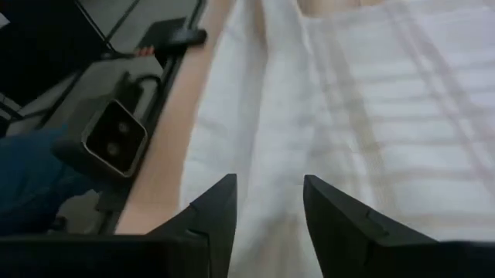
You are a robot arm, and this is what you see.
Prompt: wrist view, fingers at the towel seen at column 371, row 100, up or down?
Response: Up.

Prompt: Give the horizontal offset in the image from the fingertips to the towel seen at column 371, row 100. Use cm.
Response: 7.6cm to the right.

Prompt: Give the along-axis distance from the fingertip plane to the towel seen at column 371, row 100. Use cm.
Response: 7.9cm.

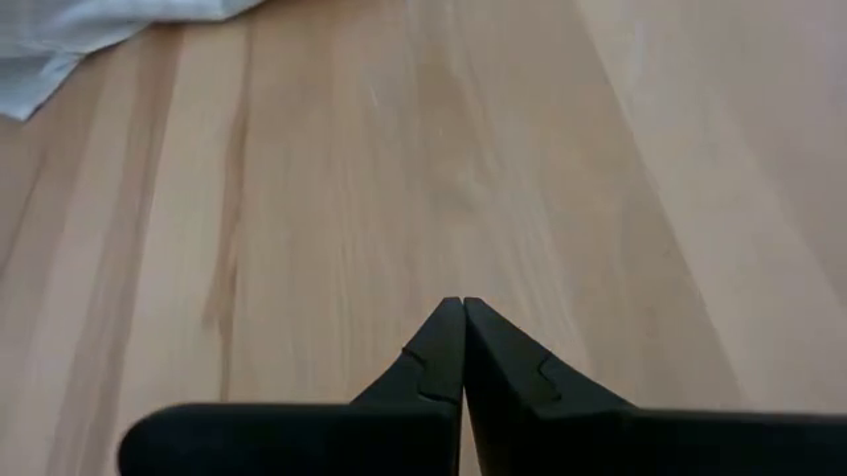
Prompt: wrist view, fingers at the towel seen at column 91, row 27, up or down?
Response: Up.

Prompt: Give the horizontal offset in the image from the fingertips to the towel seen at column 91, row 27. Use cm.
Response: 21.3cm to the left.

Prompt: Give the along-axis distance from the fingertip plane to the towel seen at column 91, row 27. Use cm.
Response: 18.9cm.

